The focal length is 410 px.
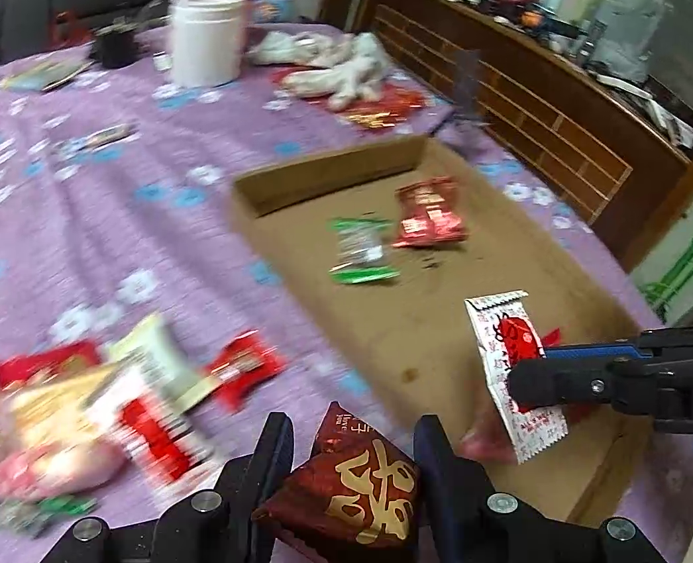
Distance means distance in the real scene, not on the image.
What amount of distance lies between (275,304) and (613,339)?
0.899ft

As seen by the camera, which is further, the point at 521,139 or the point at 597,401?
the point at 521,139

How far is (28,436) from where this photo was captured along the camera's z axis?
14.5 cm

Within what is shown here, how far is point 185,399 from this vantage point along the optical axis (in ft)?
0.620

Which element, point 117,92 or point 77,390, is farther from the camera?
point 117,92

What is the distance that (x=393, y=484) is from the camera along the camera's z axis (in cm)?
8.7

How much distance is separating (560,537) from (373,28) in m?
1.535

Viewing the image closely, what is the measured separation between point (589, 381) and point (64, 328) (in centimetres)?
26.9

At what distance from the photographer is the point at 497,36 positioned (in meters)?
0.862

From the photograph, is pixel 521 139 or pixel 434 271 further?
pixel 521 139

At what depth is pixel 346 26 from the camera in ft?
4.698

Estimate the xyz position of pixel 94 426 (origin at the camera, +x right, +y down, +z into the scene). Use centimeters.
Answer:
(-11.9, 6.5, 15.6)

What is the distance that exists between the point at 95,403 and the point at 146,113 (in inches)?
12.23

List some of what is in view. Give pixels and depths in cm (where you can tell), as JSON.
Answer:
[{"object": "desk", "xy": [93, 232], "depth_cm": 24.7}, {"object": "shallow cardboard tray", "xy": [490, 285]}]

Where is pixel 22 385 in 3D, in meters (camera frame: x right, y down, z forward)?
(-0.165, 0.048, 0.153)

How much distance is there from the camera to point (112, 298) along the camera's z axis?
223mm

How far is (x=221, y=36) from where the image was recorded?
376 millimetres

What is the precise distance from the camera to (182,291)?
234 millimetres
